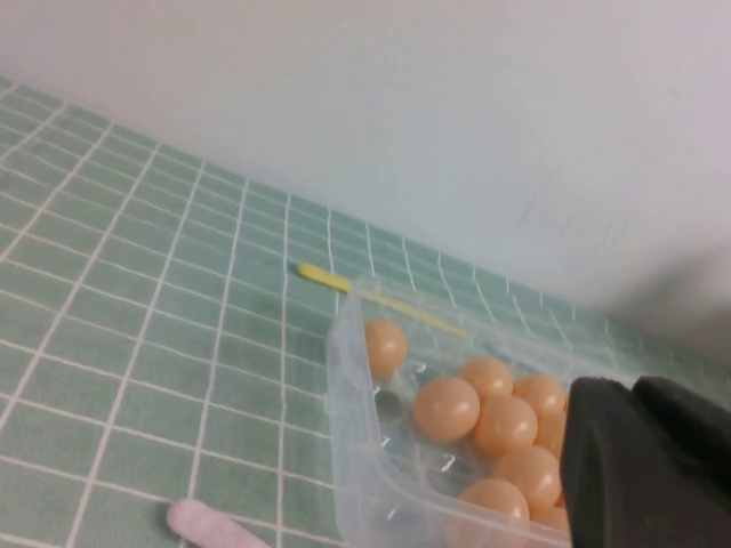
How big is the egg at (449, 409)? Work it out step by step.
True size ≈ 4.6 cm
Opposite edges: (412, 409), (479, 409)
Size in pixels = 479 − 412 = 67 px
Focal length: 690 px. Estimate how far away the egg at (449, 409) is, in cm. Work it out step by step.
Depth = focal length × true size ÷ size in pixels = 690 × 4.6 ÷ 67 = 47.4 cm
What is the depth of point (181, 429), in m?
0.43
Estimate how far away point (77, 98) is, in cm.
76.4
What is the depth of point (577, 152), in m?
0.82
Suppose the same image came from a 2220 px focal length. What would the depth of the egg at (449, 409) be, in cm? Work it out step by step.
Depth = focal length × true size ÷ size in pixels = 2220 × 4.6 ÷ 67 = 152.4 cm
